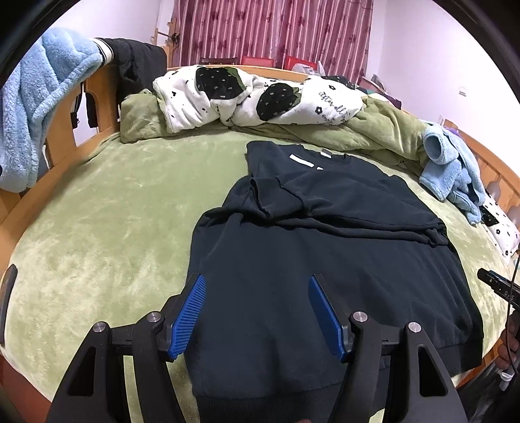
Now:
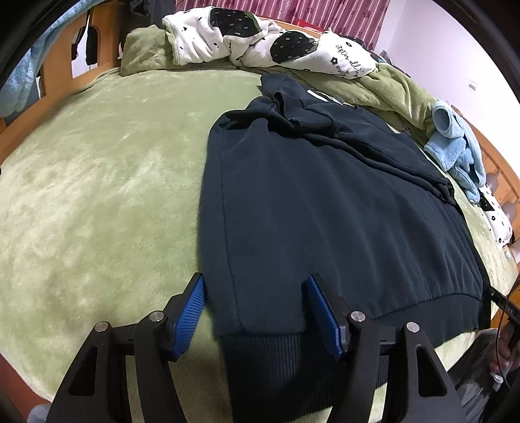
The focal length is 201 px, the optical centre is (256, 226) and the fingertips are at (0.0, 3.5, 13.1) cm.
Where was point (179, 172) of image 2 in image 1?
[169, 280]
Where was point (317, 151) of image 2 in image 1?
[289, 236]
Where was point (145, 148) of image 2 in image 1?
[143, 249]
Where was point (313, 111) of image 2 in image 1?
[288, 190]
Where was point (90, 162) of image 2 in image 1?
[102, 260]
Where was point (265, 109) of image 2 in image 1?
[239, 203]
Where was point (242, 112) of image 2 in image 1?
[219, 210]
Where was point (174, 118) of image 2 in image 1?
[165, 213]
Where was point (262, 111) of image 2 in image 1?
[236, 206]
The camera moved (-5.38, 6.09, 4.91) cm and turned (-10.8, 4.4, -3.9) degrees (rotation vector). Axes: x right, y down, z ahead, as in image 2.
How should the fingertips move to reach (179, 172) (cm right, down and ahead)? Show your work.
In image 1: (169, 280)
Lens distortion: too large to triangulate
Estimated depth ≈ 16.4 cm
Right of the camera ≈ -6.8 cm
Down from the camera ≈ -4.8 cm
Offset = (right, down, depth) - fingertips = (-6.8, -4.8, 16.4) - (0.0, 3.5, 13.1) = (-6.8, -8.3, 3.3) cm
Would closing now pinch that exact spot? no
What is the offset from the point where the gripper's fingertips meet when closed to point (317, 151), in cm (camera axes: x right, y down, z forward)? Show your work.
In image 1: (289, 236)
Lens distortion: too large to triangulate
Estimated depth ≈ 22.3 cm
Right of the camera ≈ 7.4 cm
Down from the camera ≈ -9.1 cm
Offset = (right, down, depth) - fingertips = (7.4, -9.1, 22.3) - (0.0, 3.5, 13.1) = (7.4, -12.6, 9.2) cm
Would closing now pinch that exact spot? no
